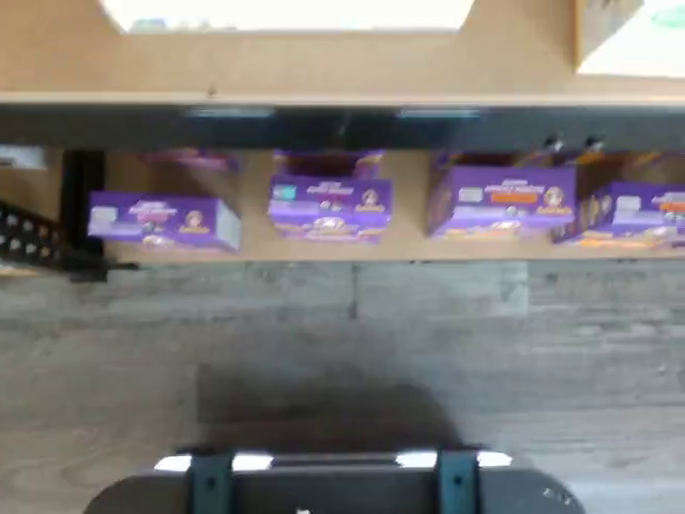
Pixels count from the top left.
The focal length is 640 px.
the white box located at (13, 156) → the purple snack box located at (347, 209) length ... 45.1 cm
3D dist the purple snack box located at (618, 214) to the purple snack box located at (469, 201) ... 17.6 cm
